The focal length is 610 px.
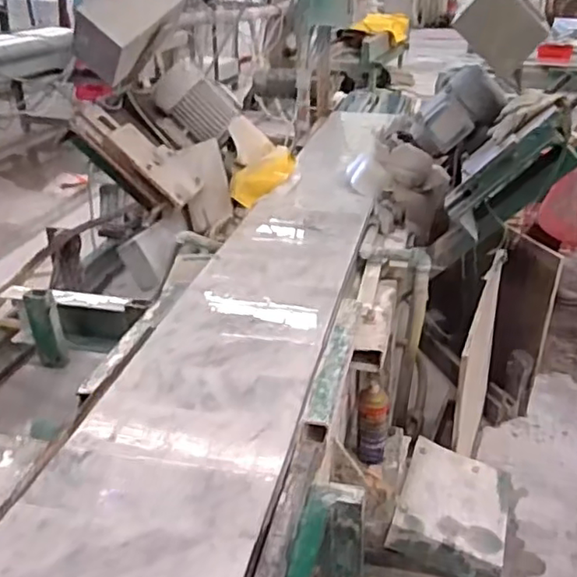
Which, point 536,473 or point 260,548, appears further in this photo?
point 536,473

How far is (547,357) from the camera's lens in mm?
2280

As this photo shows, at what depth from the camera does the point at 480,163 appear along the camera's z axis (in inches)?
54.65

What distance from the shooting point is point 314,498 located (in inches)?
31.20

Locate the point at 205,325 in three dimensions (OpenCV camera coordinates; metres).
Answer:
(-0.146, 0.067, 1.116)

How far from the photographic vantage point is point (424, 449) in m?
1.328

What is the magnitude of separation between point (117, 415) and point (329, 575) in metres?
0.379

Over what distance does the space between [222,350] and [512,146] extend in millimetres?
791

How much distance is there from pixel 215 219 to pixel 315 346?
2.412ft

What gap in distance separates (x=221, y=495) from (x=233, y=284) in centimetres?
52.3

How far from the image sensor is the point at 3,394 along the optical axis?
2100 millimetres

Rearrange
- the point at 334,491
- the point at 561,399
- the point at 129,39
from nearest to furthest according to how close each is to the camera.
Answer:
the point at 334,491
the point at 129,39
the point at 561,399

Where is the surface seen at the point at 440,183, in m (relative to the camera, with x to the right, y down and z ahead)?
(0.414, -0.284, 1.609)

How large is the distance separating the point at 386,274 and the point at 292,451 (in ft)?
2.114

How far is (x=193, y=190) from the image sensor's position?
1652 millimetres

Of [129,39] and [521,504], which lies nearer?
[129,39]

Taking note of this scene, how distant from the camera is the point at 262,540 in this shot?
2.332 ft

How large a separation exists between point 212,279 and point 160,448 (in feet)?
1.520

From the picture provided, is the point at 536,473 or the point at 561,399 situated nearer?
the point at 536,473

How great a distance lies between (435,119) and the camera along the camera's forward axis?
1.494 m

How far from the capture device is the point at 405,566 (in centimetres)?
118.2

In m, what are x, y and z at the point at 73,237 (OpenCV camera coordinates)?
(-0.720, -0.176, 2.136)

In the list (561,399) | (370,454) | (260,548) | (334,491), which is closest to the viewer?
(260,548)
